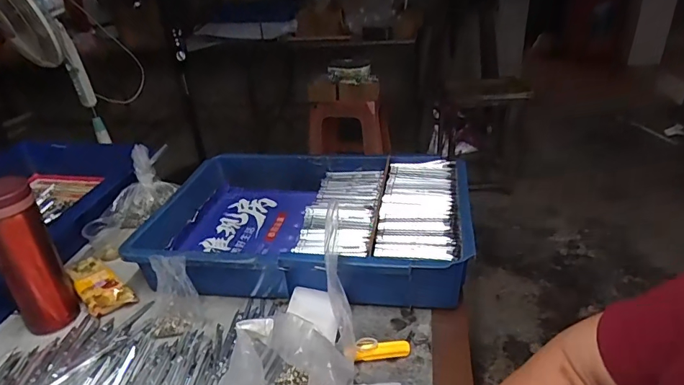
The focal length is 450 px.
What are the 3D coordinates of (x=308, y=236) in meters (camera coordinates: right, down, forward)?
(-0.044, 0.058, 0.592)

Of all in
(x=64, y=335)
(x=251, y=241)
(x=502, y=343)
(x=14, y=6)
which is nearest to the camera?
(x=64, y=335)

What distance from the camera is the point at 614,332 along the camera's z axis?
0.974 ft

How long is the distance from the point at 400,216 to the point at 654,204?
1.371 metres

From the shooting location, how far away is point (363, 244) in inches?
22.43

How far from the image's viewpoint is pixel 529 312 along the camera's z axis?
131.1cm

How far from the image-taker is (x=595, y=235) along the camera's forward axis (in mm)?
1489

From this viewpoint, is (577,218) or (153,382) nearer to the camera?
(153,382)

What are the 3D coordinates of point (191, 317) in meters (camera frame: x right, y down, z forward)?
(-0.178, 0.148, 0.535)

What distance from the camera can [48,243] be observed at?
518 mm

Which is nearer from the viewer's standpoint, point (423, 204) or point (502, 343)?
point (423, 204)

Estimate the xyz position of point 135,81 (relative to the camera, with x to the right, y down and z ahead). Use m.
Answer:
(-0.899, -0.483, 1.960)

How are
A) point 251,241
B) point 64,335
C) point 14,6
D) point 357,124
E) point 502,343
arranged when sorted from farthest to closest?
point 357,124 → point 14,6 → point 502,343 → point 251,241 → point 64,335

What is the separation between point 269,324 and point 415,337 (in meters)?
0.171

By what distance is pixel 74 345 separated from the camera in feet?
1.671

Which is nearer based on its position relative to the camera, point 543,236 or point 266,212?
point 266,212

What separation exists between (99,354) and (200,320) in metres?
0.109

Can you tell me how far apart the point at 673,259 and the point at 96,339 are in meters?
1.540

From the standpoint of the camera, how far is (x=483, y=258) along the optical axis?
146.3cm

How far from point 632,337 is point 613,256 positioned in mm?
1324

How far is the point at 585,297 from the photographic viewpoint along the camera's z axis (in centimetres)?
134.1

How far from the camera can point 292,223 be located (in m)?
0.708

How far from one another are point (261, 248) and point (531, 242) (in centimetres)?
115.9
